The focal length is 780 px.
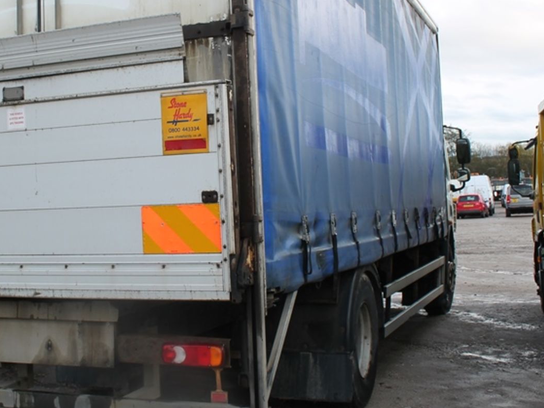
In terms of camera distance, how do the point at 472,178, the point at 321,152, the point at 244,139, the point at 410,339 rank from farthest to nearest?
1. the point at 472,178
2. the point at 410,339
3. the point at 321,152
4. the point at 244,139

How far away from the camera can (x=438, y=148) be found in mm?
10305

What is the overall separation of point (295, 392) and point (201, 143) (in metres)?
2.21

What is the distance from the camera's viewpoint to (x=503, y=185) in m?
55.7

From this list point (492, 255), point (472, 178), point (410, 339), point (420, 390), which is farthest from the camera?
point (472, 178)

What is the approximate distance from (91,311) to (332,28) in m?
2.70

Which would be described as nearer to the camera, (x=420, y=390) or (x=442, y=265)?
(x=420, y=390)

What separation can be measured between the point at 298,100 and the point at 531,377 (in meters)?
4.03

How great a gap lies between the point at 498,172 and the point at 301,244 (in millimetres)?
62335

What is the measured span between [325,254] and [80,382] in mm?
1752

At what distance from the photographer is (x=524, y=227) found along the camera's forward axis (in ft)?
101

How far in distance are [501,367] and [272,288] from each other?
4318 mm

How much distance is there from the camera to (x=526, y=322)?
1027 cm

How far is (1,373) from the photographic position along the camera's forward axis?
4516 millimetres

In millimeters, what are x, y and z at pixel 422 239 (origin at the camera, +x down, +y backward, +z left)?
(361, -8510, -1572)

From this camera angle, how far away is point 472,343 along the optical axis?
8951mm

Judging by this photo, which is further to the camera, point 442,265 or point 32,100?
point 442,265

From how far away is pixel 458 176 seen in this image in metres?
13.3

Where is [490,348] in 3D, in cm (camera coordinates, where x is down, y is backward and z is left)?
(152, -870, -229)

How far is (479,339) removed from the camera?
9.20m

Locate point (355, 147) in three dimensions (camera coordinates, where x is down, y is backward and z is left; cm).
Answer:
(-44, -604, -63)

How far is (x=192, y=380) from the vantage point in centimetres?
429

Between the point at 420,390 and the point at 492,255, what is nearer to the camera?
the point at 420,390
